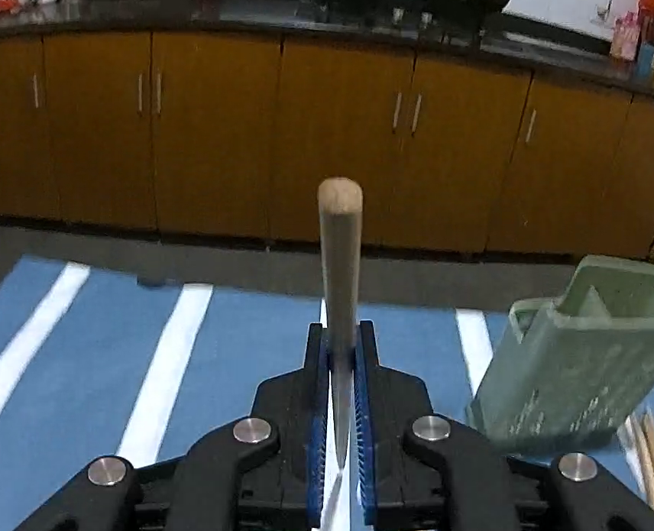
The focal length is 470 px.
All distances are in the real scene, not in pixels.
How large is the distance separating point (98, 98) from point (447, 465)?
1459mm

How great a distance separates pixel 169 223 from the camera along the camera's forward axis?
59.52 inches

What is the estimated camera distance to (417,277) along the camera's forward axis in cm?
156.6

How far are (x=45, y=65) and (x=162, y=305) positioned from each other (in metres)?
1.208

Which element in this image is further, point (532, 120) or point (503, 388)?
point (532, 120)

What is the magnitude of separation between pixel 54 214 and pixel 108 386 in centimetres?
141.4

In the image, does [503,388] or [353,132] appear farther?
[353,132]

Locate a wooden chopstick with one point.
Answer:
(338, 249)

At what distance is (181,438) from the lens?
1.005 feet

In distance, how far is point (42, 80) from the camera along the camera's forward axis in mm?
1181

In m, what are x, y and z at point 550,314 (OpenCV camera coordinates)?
(0.125, 0.030, 0.243)

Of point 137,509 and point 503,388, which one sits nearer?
point 137,509

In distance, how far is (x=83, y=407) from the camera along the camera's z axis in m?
0.308

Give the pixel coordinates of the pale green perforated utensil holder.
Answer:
(581, 364)

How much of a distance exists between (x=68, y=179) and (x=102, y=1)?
26.58 inches

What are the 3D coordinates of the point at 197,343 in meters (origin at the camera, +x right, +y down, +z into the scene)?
(-0.108, 0.066, 0.382)

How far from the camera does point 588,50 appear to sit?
66.15 inches

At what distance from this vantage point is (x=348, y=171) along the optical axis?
1426 millimetres

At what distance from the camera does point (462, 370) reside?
391 mm
